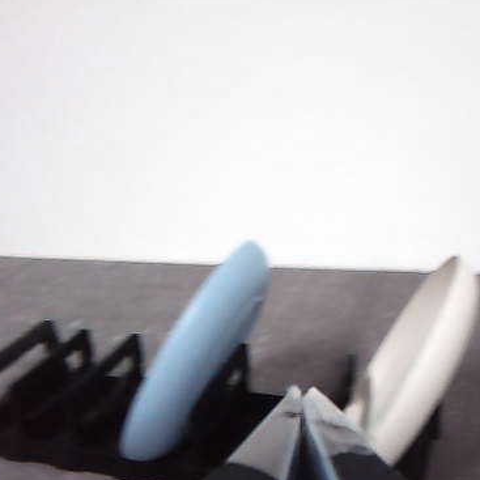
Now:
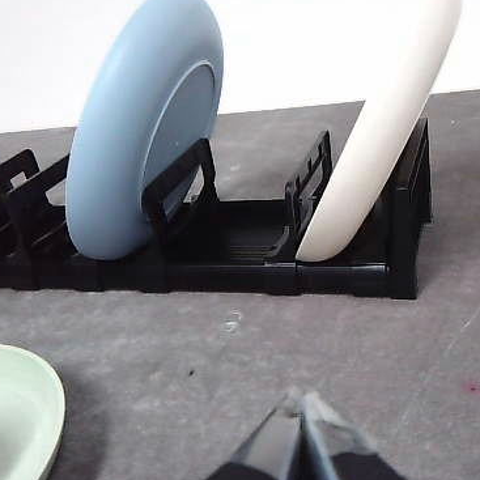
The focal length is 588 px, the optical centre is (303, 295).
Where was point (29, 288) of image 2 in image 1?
[71, 468]
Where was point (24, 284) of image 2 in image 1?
[67, 464]
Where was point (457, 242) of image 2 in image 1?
[461, 469]
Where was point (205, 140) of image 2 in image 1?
[245, 345]
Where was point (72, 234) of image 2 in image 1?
[123, 448]
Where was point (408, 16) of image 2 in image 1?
[429, 339]
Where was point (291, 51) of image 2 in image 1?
[320, 223]
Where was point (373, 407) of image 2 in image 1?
out of view
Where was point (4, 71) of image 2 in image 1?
[59, 209]
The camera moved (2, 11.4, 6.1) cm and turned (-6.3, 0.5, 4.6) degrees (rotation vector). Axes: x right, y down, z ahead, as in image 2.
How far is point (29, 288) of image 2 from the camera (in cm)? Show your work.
Same point in image 1: (71, 468)
Lens distortion: small
Without the rotation = (71, 468) rotated by (6.3, -0.5, -4.6) degrees = (83, 418)
Parallax in y = 418 − 288 = 130 px
Pixels from centre = 418 − 295 = 123 px
Depth = (focal length × move down − pixels from centre × move ahead) / parallax = (588 × 11.4 − 123 × 6.1) / 130 = (6703.2 − 750.3) / 130 = 5952.9 / 130 = 45.8 cm
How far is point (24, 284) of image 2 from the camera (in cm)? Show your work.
Same point in image 1: (67, 464)
Lens distortion: small
Without the rotation = (67, 464) rotated by (6.3, -0.5, -4.6) degrees = (79, 414)
Parallax in y = 414 − 284 = 130 px
Pixels from centre = 414 − 295 = 119 px
Depth = (focal length × move down − pixels from centre × move ahead) / parallax = (588 × 11.4 − 119 × 6.1) / 130 = (6703.2 − 725.9) / 130 = 5977.3 / 130 = 46.0 cm
